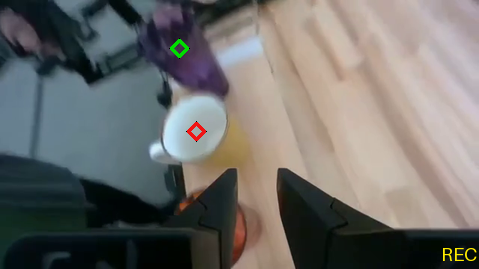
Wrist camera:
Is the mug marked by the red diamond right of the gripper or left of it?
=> left
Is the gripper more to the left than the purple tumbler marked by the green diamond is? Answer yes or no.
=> No
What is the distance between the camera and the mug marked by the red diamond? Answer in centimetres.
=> 29.2
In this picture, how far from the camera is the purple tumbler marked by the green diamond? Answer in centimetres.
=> 32.6
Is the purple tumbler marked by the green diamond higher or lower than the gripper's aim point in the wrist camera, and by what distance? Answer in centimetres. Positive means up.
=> +5.2
